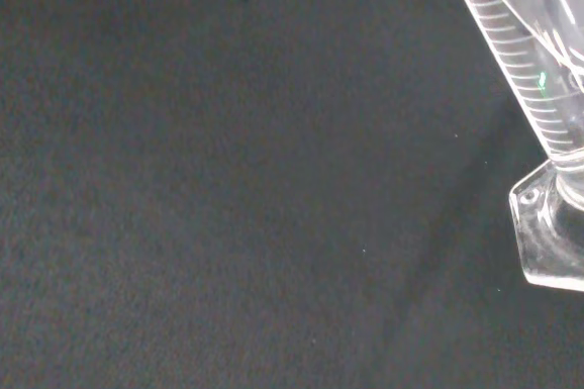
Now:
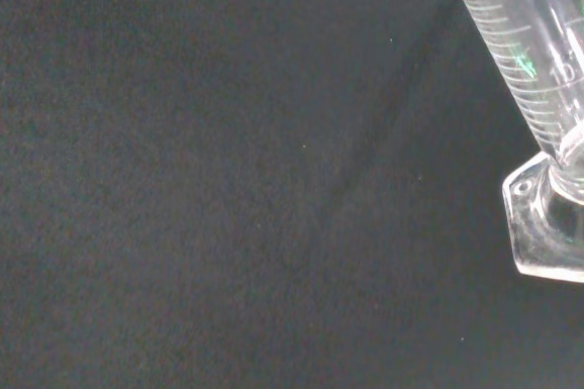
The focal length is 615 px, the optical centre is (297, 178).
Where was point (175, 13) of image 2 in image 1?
[226, 108]
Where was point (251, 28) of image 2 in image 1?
[304, 123]
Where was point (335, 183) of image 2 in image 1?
[401, 293]
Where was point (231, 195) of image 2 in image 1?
[283, 304]
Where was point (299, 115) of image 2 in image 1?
[357, 215]
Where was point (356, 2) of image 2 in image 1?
[416, 97]
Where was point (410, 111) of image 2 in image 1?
[482, 213]
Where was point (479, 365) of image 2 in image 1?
out of view
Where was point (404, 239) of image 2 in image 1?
[484, 363]
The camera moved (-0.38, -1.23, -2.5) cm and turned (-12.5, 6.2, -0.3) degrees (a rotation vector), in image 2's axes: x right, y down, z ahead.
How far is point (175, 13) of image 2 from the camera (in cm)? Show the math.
In image 1: (226, 108)
Lens distortion: small
With the camera's turn undone = (226, 108) rotated by (12.5, -6.2, 0.3) degrees = (152, -37)
Shift in y = -37 - 13 = -50 px
Pixels from centre = -37 - 178 = -215 px
Depth = (focal length · move down - pixels from centre · move ahead) / shift = (615 · (-1.23) - (-215) · (-2.5)) / (-50) = (-756.45 - 537.5) / (-50) = -1293.95 / (-50) = 25.9 cm
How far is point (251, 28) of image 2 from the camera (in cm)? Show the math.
In image 1: (304, 123)
Lens distortion: small
With the camera's turn undone = (304, 123) rotated by (12.5, -6.2, 0.3) degrees = (236, -18)
Shift in y = -18 - 28 = -46 px
Pixels from centre = -18 - 178 = -196 px
Depth = (focal length · move down - pixels from centre · move ahead) / shift = (615 · (-1.23) - (-196) · (-2.5)) / (-46) = (-756.45 - 490) / (-46) = -1246.45 / (-46) = 27.1 cm
